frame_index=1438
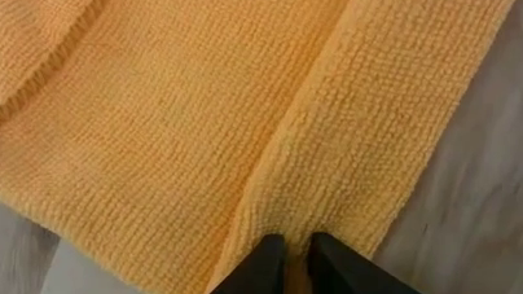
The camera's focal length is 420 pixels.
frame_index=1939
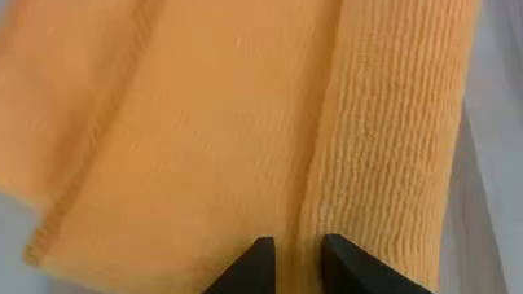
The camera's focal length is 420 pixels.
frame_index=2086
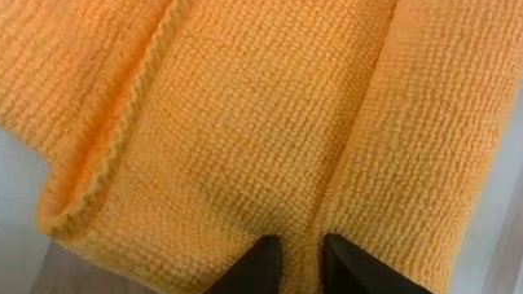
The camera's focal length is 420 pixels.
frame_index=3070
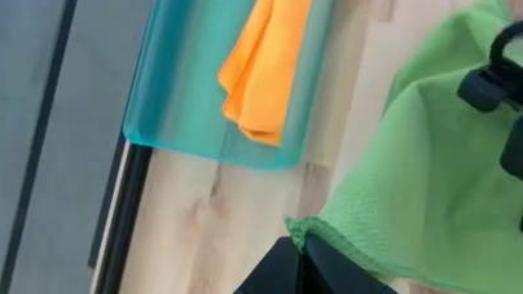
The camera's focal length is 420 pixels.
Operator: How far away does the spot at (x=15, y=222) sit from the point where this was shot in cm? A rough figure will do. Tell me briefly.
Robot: Close to 190 cm.
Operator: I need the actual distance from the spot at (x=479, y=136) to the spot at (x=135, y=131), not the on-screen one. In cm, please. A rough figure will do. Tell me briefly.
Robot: Close to 34 cm.
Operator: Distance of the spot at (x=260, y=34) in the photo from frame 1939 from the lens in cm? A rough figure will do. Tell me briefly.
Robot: The camera is 11 cm from the spot at (x=260, y=34) in the photo from frame 1939.
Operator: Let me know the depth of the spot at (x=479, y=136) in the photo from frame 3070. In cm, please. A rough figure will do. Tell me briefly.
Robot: Roughly 34 cm.
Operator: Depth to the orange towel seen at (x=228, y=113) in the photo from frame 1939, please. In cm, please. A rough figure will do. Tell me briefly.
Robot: Approximately 11 cm.
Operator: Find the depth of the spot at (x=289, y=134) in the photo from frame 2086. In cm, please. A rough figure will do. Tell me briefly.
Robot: Its depth is about 11 cm.
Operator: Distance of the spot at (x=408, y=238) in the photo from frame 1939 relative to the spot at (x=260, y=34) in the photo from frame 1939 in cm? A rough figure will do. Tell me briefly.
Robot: Approximately 6 cm.
